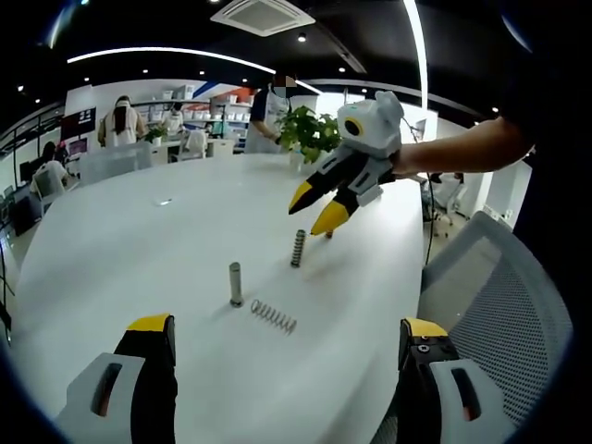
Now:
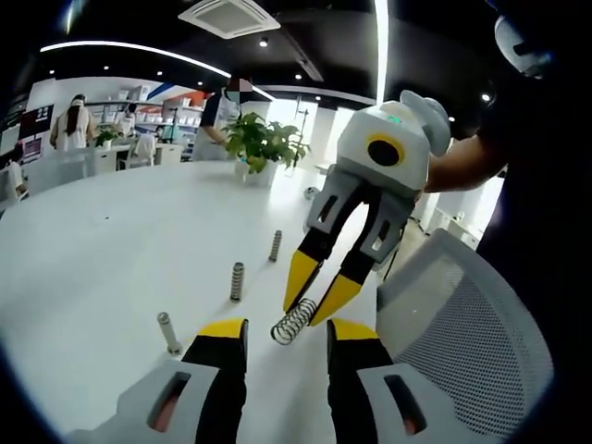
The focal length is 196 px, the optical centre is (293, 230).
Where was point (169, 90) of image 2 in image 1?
[214, 88]
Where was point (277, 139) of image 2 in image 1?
[329, 130]
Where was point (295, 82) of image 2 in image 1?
[339, 75]
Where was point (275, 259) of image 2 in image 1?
[331, 235]
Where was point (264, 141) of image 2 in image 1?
[316, 133]
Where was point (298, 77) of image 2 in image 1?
[342, 70]
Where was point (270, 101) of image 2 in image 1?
[317, 95]
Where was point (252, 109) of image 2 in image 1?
[302, 103]
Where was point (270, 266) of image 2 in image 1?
[327, 241]
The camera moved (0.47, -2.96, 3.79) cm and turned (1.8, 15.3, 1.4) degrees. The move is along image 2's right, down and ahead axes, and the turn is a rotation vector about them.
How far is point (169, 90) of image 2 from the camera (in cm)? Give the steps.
In image 1: (214, 88)
Lens distortion: too large to triangulate
Estimated depth ~ 327.7 cm
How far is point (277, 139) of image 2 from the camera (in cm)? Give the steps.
In image 1: (329, 130)
Lens distortion: too large to triangulate
Estimated depth ~ 75.9 cm
